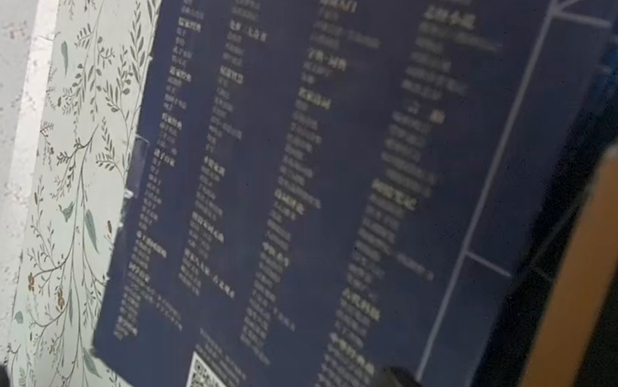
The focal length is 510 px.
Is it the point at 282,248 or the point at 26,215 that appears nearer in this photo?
the point at 282,248

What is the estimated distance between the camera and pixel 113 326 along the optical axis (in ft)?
0.737

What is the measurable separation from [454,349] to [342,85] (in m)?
0.065

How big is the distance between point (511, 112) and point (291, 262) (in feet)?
0.244

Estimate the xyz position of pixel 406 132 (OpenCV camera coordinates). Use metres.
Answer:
(0.023, -0.015, 0.134)

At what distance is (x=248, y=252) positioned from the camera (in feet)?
0.569

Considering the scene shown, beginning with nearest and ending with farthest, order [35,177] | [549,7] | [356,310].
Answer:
1. [549,7]
2. [356,310]
3. [35,177]

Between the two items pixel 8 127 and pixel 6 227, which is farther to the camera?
pixel 6 227

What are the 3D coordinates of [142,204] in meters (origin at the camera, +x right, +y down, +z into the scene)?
(-0.069, 0.004, 0.206)

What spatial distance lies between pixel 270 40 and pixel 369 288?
72 millimetres

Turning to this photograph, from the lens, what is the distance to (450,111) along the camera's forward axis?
0.126m

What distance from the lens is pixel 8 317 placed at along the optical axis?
53.3cm

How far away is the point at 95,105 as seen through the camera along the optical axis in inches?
13.99

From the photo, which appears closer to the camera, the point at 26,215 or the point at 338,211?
the point at 338,211

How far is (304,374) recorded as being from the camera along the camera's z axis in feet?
0.541

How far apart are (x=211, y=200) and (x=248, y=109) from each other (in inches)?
1.39

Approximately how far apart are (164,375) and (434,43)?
0.503 ft

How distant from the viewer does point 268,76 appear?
159mm

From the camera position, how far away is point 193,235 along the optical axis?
7.44 inches

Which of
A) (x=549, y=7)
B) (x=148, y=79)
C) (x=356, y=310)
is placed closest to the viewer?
(x=549, y=7)

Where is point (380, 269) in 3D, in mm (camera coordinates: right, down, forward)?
(17, 17, 144)

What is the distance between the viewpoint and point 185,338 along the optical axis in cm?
19.7

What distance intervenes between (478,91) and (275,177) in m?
0.064
